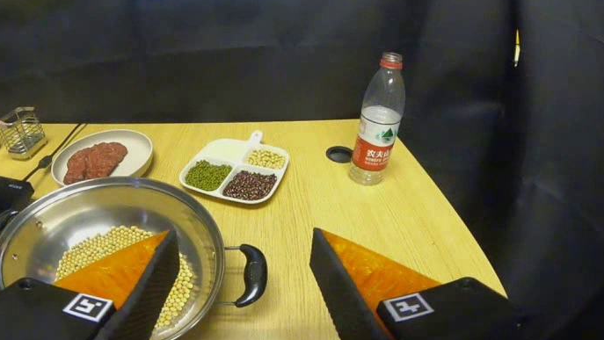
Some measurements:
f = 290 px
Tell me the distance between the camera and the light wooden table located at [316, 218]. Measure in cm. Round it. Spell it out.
forty centimetres
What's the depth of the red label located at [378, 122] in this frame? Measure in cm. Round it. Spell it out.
thirty-nine centimetres
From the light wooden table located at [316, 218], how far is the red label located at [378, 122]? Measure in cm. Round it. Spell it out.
eighteen centimetres
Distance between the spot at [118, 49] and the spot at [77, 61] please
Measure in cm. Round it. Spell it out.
thirteen centimetres
